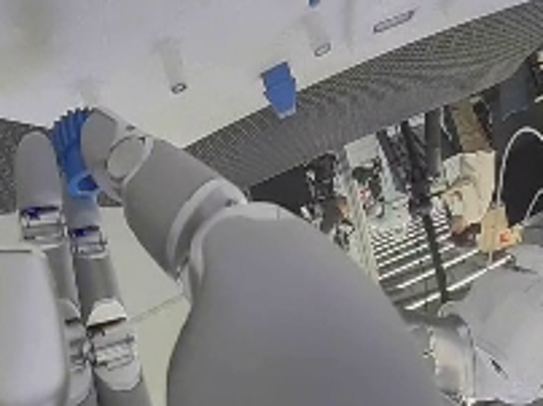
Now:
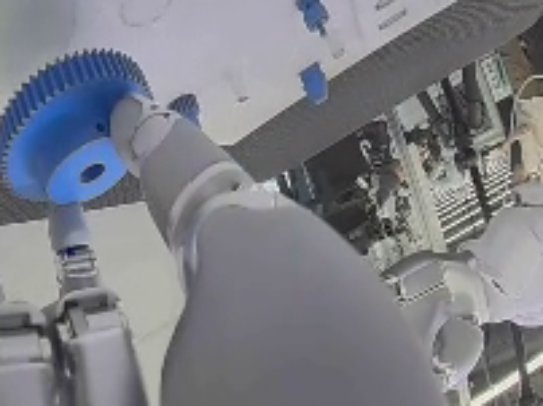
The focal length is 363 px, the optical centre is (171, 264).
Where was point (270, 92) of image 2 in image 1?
[221, 91]
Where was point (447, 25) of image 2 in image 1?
[438, 54]
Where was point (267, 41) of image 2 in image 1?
[225, 6]
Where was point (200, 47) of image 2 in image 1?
out of view
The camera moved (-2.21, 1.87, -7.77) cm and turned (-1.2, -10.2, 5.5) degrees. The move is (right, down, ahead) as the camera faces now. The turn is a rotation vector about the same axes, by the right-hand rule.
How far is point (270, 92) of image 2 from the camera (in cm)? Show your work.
In image 1: (221, 91)
Lens distortion: too large to triangulate
Depth by eye ≈ 29.8 cm
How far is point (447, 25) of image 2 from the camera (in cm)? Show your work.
In image 1: (438, 54)
Lens distortion: too large to triangulate
Depth by eye ≈ 28.8 cm
